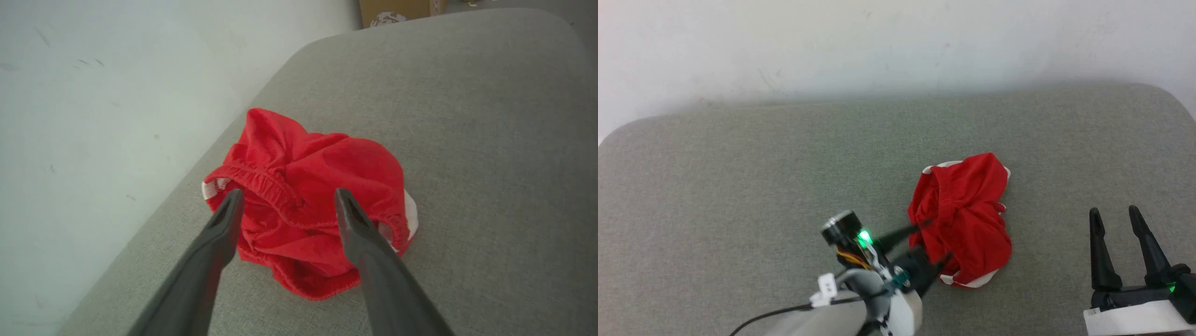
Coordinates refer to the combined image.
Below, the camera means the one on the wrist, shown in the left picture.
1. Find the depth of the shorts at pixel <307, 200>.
6.8 inches.
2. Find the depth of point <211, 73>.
20.6 inches.
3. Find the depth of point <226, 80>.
21.9 inches.
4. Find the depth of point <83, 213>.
15.7 inches.
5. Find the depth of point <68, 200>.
14.9 inches.
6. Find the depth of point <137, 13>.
15.3 inches.
